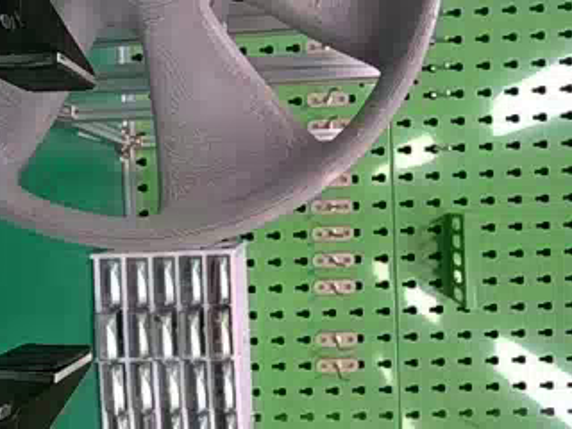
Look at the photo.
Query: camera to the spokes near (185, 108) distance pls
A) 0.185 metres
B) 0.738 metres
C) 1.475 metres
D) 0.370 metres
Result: A) 0.185 metres
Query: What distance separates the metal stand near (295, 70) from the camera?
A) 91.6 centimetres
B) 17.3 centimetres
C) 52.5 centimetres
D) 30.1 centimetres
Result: D) 30.1 centimetres
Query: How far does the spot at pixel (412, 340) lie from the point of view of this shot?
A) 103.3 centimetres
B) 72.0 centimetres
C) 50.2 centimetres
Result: B) 72.0 centimetres
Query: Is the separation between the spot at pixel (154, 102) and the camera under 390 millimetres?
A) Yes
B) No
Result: A) Yes
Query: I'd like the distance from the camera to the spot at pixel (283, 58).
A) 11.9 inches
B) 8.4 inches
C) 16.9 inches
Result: A) 11.9 inches
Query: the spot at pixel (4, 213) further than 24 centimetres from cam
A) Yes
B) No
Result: B) No
